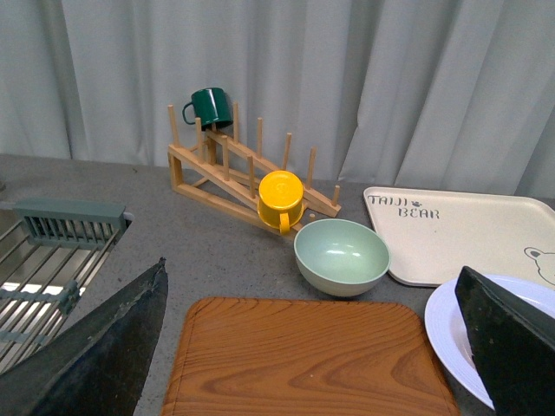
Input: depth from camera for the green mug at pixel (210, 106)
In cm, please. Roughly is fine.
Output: 68 cm
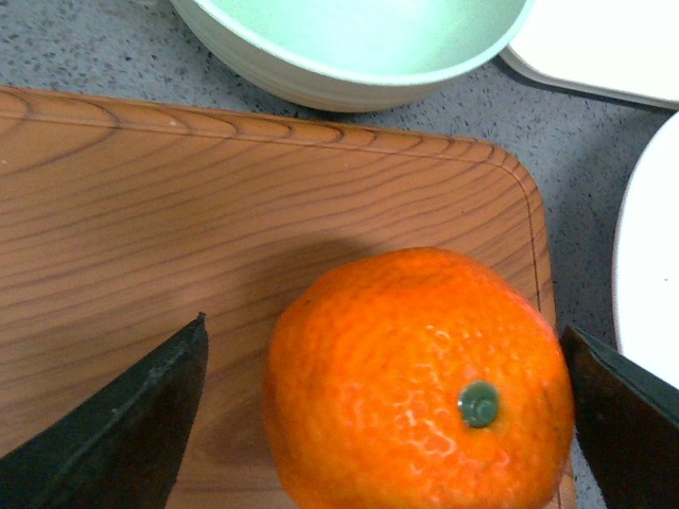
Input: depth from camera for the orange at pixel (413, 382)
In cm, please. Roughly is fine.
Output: 8 cm
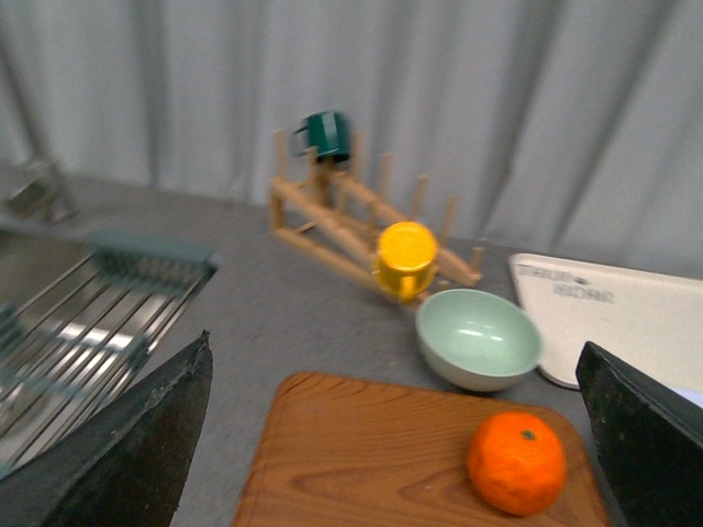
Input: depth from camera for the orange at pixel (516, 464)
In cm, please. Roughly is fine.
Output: 33 cm
